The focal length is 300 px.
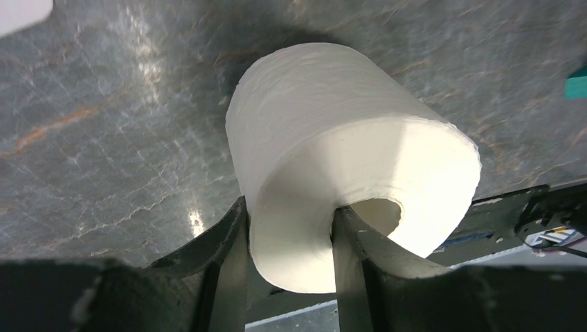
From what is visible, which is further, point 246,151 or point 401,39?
point 401,39

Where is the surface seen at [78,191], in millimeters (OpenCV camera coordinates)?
(-160, 18, 216)

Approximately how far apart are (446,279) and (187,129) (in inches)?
8.04

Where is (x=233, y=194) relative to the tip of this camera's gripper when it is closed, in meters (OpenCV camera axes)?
(-0.053, 0.004, 0.105)

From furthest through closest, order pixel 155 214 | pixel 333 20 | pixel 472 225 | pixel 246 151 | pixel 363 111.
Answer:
1. pixel 472 225
2. pixel 155 214
3. pixel 333 20
4. pixel 246 151
5. pixel 363 111

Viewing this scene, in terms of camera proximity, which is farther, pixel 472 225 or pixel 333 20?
pixel 472 225

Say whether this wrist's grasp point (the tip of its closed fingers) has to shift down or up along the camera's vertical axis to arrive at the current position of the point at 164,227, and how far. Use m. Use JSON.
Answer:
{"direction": "down", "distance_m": 0.033}

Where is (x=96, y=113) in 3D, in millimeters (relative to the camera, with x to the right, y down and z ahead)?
(-129, -34, 190)

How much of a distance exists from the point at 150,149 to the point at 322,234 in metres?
0.148

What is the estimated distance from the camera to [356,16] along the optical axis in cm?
20.2

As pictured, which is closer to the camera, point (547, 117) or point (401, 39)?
point (401, 39)

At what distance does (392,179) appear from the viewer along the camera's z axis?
0.121 metres

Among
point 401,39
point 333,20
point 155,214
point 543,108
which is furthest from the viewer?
point 543,108

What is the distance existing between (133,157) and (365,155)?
17.6cm

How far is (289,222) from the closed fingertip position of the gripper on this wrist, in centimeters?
2.8

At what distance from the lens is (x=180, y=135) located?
214 millimetres

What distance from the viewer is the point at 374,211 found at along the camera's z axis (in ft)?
0.473

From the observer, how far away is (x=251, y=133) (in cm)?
13.4

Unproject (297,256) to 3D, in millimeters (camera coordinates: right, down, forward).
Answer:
(0, 41, 136)

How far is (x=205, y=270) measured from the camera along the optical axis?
0.065 m

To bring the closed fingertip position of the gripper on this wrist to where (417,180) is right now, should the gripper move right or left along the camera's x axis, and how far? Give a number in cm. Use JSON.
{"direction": "right", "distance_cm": 5.2}

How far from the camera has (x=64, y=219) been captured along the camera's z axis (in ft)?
0.737

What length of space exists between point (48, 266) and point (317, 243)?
109 millimetres

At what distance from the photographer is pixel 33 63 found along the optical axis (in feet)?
0.549

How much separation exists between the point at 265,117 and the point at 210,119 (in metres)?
0.097

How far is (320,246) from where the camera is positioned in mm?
136

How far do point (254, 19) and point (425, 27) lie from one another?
12.7cm
